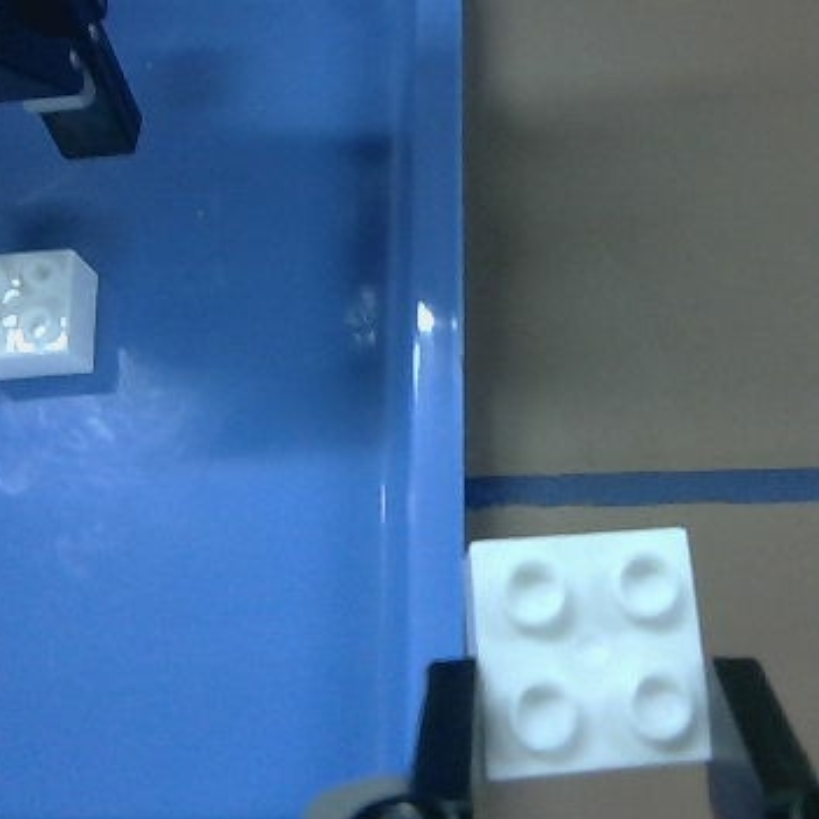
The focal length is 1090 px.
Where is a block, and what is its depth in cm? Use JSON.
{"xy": [584, 633], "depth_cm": 15.4}
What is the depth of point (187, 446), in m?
0.318
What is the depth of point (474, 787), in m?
0.128
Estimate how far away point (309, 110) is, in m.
0.354
